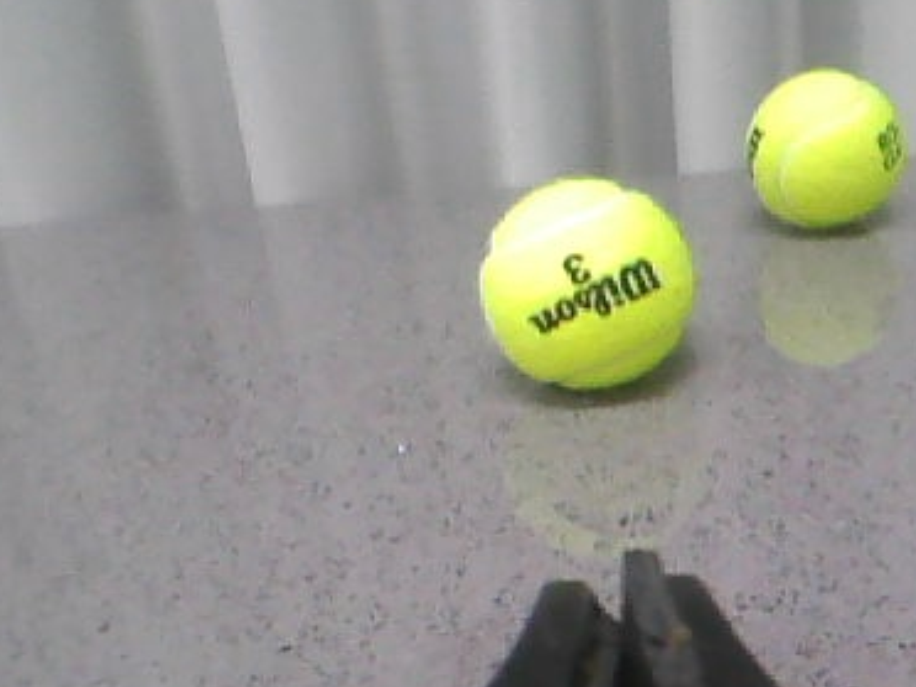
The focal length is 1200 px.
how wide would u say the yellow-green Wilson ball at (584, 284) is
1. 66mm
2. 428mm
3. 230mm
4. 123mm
1
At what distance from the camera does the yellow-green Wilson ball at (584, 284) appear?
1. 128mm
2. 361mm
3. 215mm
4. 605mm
2
